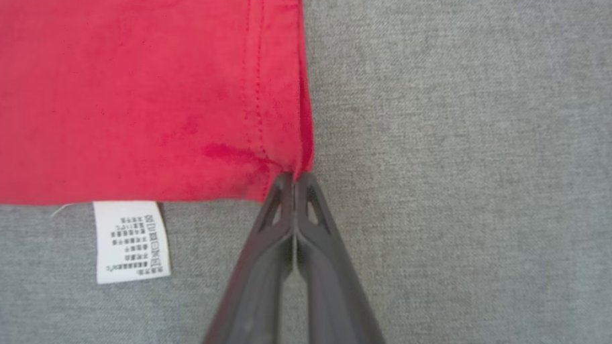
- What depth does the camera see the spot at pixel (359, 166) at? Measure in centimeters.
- 11.0 cm
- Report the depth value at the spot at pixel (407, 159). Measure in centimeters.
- 11.0 cm
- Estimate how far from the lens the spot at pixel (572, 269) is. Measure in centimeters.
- 10.8 cm
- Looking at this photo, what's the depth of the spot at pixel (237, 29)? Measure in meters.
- 0.107 m
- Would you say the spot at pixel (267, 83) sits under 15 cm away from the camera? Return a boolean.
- true
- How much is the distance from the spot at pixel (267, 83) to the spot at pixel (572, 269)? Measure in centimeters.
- 11.5 cm
